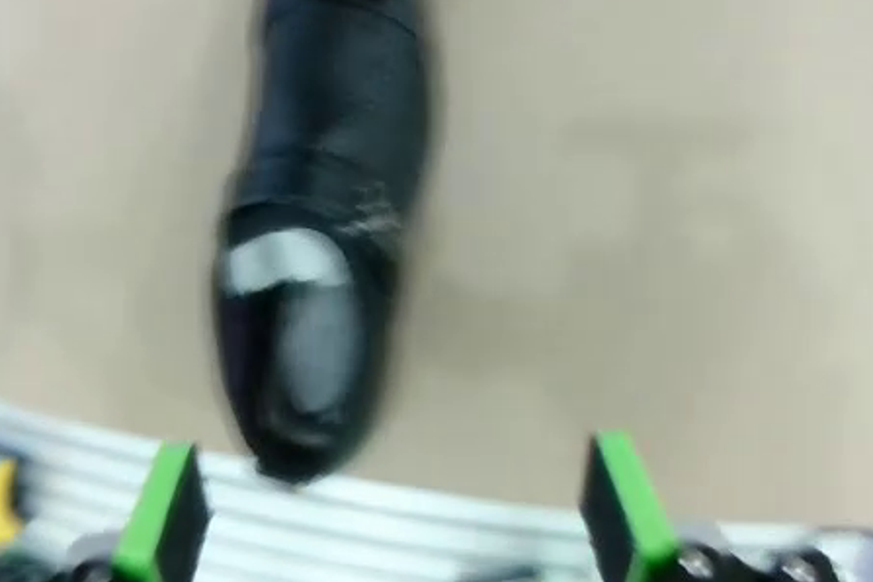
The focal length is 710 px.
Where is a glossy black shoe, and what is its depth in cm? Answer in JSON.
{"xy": [309, 264], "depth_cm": 27.2}
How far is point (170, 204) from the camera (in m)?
0.375
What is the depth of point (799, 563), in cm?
8.5
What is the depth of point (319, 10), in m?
0.300
